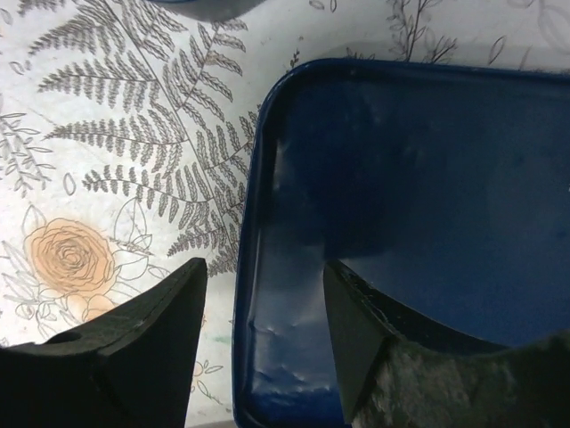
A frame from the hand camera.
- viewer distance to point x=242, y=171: 15 cm
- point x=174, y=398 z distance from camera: 9 cm
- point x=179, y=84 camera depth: 14 cm
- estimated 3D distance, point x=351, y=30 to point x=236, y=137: 5 cm
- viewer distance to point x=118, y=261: 17 cm
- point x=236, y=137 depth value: 15 cm
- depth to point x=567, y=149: 15 cm
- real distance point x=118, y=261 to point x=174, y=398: 9 cm
